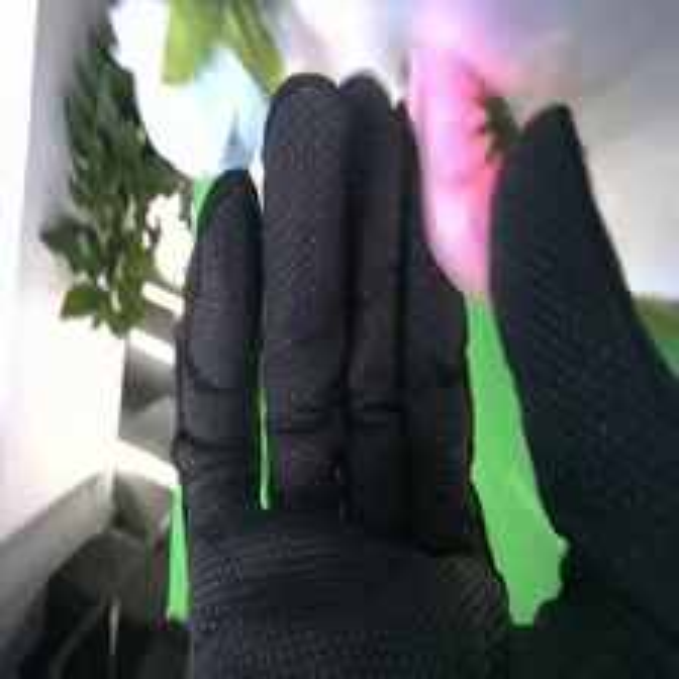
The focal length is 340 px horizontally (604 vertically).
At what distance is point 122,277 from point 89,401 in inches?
29.12

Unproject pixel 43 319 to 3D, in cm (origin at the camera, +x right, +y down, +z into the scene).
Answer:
(-208.0, -6.8, 236.1)

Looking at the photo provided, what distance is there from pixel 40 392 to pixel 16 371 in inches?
7.50

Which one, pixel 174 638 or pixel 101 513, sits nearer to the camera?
pixel 174 638

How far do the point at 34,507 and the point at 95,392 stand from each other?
1.990 feet

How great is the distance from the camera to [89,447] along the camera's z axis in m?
2.862

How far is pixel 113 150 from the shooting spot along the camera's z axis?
2.328m

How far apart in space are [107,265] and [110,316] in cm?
23.3

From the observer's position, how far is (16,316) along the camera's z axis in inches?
86.50

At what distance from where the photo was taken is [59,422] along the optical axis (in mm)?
2569

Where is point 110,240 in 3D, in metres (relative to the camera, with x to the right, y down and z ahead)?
(-1.703, -0.397, 2.491)

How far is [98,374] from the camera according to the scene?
2.873 m

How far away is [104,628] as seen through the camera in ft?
7.277

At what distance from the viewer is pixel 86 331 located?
2700mm

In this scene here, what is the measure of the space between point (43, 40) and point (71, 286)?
0.912 meters

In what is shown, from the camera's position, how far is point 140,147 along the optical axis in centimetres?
240.1

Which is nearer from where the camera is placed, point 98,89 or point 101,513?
point 98,89

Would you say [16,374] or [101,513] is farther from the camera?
[101,513]

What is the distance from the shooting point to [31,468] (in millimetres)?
2412

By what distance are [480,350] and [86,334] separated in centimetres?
294.7

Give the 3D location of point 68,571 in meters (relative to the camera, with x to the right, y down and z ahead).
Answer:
(-2.094, 1.005, 2.587)
